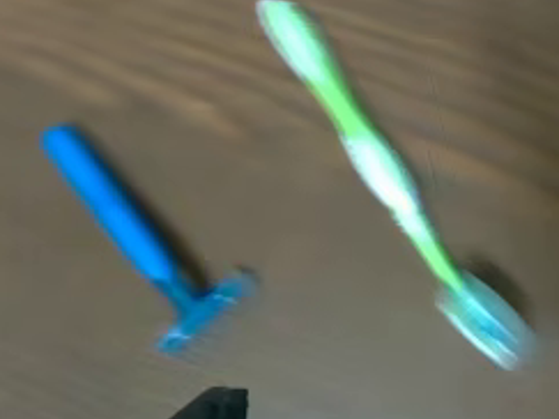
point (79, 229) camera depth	350 millimetres
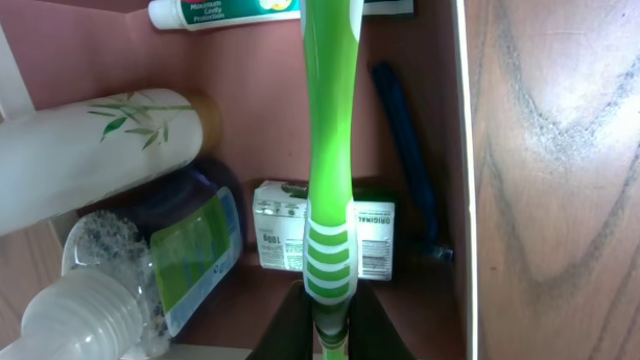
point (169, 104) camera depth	179 millimetres
